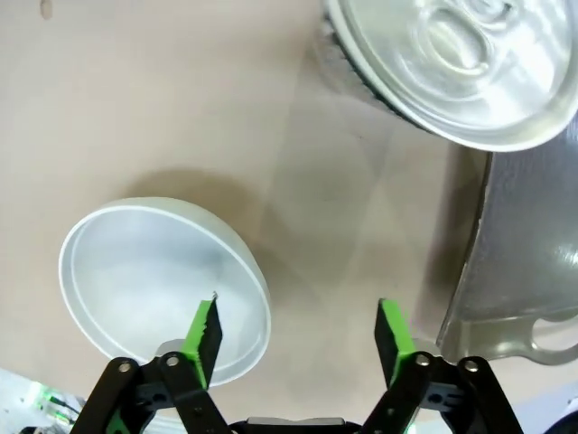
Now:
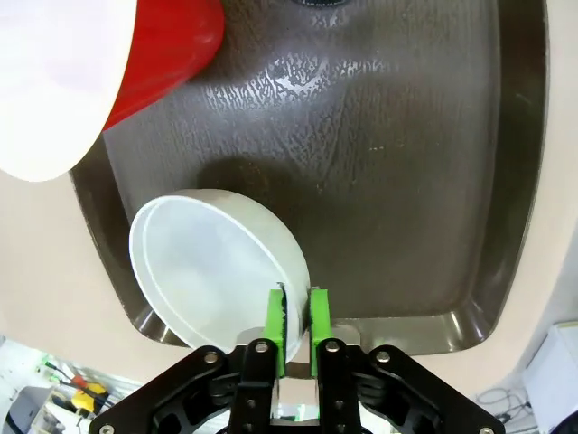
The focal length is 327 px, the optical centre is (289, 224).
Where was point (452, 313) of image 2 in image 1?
out of view
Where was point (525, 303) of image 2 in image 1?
out of view
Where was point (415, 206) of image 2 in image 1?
out of view
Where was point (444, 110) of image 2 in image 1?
out of view
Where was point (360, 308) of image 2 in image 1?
out of view
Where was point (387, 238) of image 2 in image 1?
out of view
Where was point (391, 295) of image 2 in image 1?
out of view
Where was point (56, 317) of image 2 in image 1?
hidden
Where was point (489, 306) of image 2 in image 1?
out of view
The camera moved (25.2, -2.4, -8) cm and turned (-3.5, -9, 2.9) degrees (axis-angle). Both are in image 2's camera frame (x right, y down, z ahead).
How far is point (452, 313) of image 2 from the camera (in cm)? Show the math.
Same point in image 1: out of view, so can't triangulate
Depth by eye ≈ 22.3 cm
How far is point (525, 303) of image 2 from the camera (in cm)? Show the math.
Same point in image 1: out of view, so can't triangulate
Depth by eye ≈ 21.8 cm
